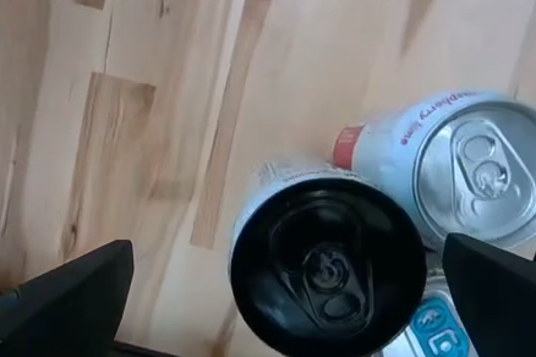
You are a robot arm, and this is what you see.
From the camera's view, would pushing the black-topped can seen at x=326, y=265 on its left side make it slide toward the silver-topped can seen at x=463, y=166? Return JSON.
=> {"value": "yes"}
A hand sweeping in sideways from the left side of the frame would come level with which one first, the black-topped can seen at x=326, y=265 or the silver-topped can seen at x=463, y=166? Return JSON.
=> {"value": "the black-topped can"}
